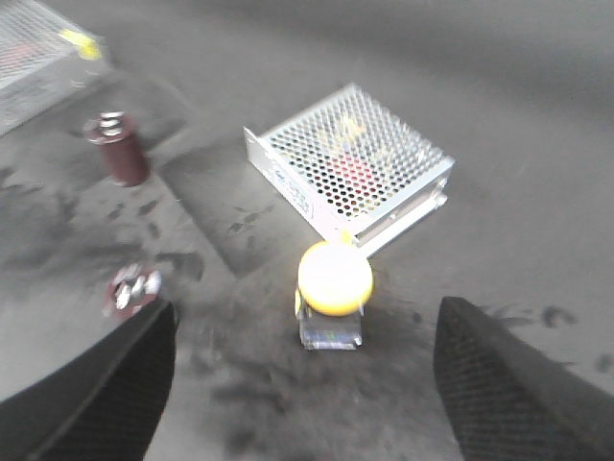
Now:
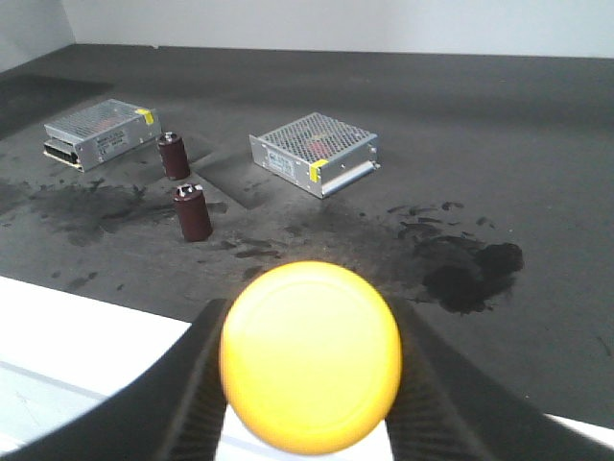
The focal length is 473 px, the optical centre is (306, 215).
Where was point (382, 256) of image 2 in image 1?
[448, 433]
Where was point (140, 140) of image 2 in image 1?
[75, 85]
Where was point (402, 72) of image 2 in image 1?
out of view
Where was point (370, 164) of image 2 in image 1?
[433, 202]
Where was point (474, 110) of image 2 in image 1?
[591, 88]
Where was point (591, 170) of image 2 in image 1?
out of view
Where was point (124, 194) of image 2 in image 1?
[42, 210]
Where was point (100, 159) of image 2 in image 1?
[10, 123]
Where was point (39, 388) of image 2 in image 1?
out of view
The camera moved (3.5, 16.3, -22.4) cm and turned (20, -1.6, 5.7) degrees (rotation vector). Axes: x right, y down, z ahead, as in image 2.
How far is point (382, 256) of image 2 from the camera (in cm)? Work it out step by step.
Same point in image 1: (448, 433)
Lens distortion: small
Without the rotation = (448, 433) rotated by (-20, 1.6, -5.7) degrees = (540, 665)
Disparity in y = 665 − 256 = 409 px
Pixels from centre = 665 − 215 = 450 px
Depth = (focal length × move down − pixels from centre × move ahead) ÷ disparity = (473 × 16.3 − 450 × (-22.4)) ÷ 409 = (7709.9 − (-10080)) ÷ 409 = 17789.9 ÷ 409 = 43.5 cm
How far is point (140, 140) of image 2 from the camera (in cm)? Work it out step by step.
Same point in image 1: (75, 85)
Lens distortion: small
Without the rotation = (75, 85) rotated by (-20, 1.6, -5.7) degrees = (93, 276)
Disparity in y = 276 − 140 = 136 px
Pixels from centre = 276 − 215 = 61 px
Depth = (focal length × move down − pixels from centre × move ahead) ÷ disparity = (473 × 16.3 − 61 × (-22.4)) ÷ 136 = (7709.9 − (-1366.4)) ÷ 136 = 9076.3 ÷ 136 = 66.7 cm
